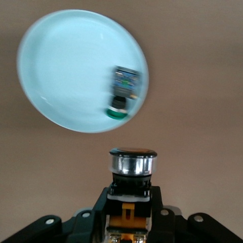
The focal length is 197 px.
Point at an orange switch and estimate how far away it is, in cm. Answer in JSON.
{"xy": [133, 163], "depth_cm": 13.1}
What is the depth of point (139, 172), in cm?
13.1
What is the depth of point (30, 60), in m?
0.281
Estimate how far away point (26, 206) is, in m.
0.431
